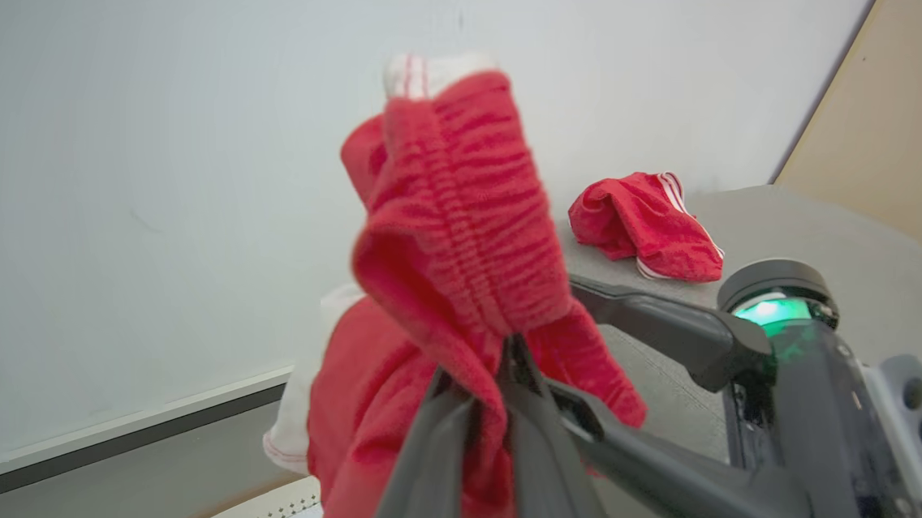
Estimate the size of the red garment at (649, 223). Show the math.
Real span ~ 17.5 cm
Edge pixels: (569, 215), (703, 229)
Span in pixels = sqrt((703 - 569)**2 + (229 - 215)**2) = 135 px
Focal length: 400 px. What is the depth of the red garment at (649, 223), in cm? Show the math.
Depth = focal length * real span / span in pixels = 400 * 17.5 / 135 = 51.9 cm
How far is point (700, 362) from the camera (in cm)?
13.7
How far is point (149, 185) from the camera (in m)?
0.43
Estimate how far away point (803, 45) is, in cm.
107.9
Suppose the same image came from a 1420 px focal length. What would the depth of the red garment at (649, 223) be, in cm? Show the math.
Depth = focal length * real span / span in pixels = 1420 * 17.5 / 135 = 184.1 cm
